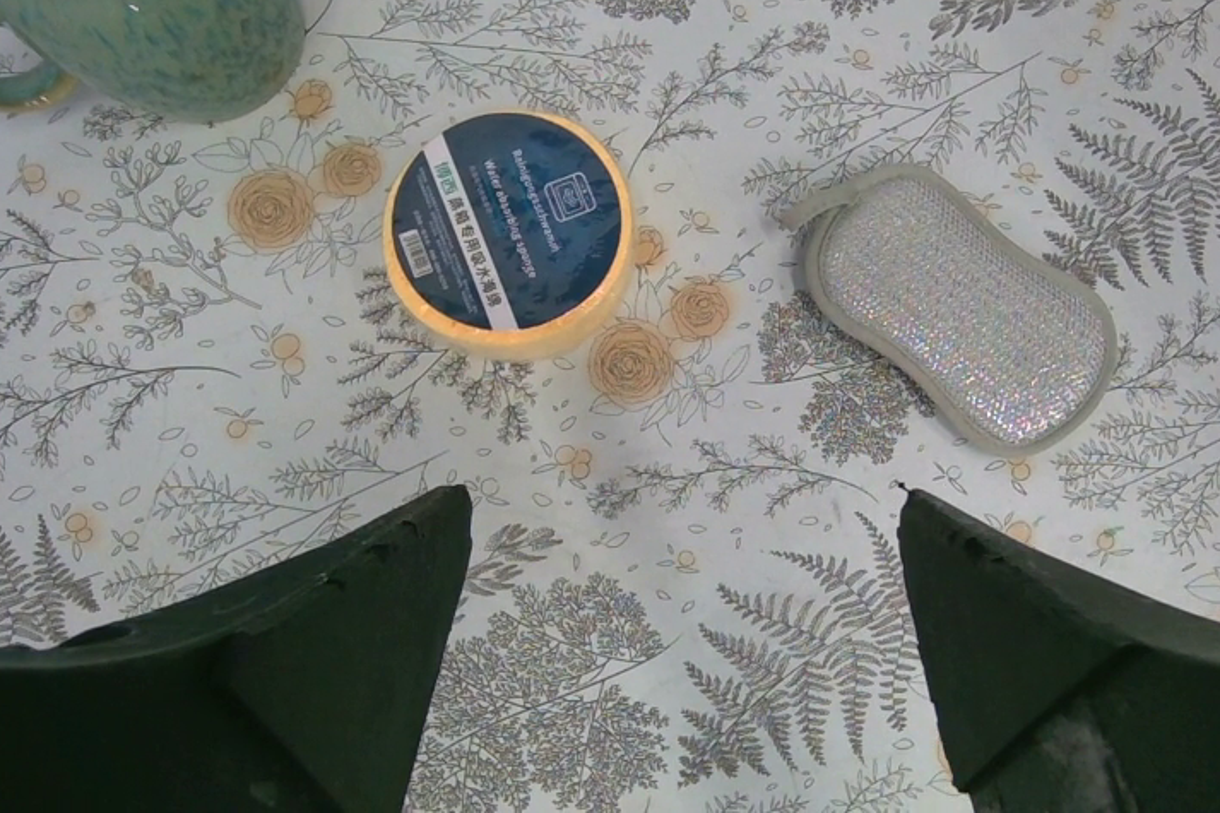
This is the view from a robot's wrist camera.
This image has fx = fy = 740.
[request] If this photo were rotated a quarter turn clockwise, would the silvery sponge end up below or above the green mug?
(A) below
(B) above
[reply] A
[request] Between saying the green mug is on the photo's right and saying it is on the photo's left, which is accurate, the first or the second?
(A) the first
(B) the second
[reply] B
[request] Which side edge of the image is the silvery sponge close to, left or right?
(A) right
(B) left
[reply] A
